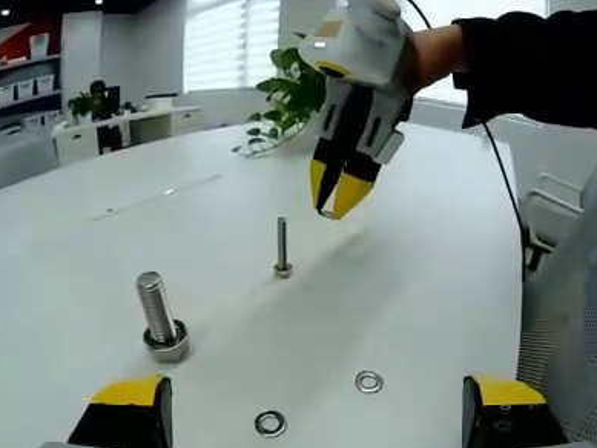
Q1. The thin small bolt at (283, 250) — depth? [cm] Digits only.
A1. 31.6

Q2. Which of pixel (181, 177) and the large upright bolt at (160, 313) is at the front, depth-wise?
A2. large upright bolt at (160, 313)

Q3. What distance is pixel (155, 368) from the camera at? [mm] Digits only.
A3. 203

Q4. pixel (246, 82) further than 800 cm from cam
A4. no

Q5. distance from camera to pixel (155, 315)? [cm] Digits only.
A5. 20.1

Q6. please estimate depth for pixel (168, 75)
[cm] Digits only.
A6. 423.2

